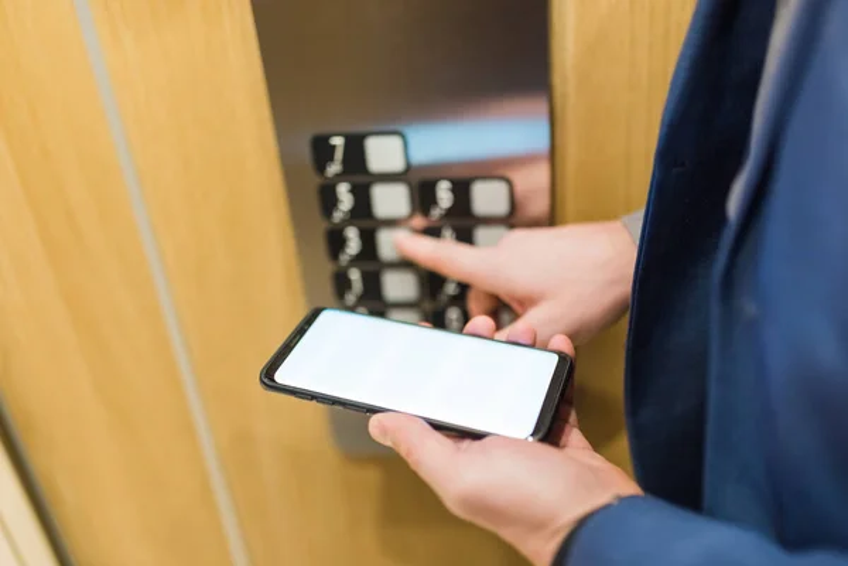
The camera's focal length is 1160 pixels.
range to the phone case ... 560 mm
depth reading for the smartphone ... 576 mm
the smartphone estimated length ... 144 mm
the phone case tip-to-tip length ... 144 mm
